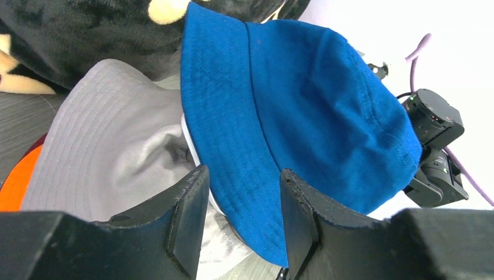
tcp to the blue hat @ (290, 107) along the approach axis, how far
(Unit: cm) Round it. 6 cm.
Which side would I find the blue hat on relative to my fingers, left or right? Right.
